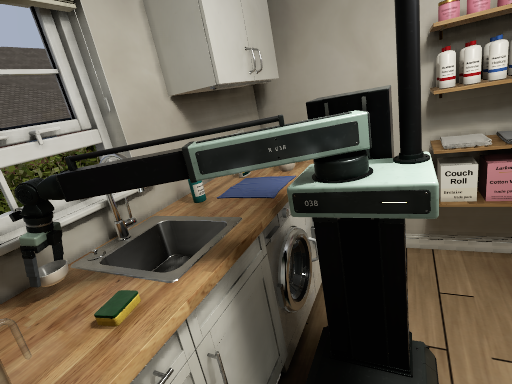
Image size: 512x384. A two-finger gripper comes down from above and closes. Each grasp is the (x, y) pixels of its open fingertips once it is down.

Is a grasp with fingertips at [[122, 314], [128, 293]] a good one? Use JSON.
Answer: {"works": false, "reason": "finger_hits_object"}

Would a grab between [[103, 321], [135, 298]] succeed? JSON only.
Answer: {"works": false, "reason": "too_narrow"}

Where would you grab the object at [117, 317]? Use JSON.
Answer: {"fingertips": [[92, 323], [123, 322]]}

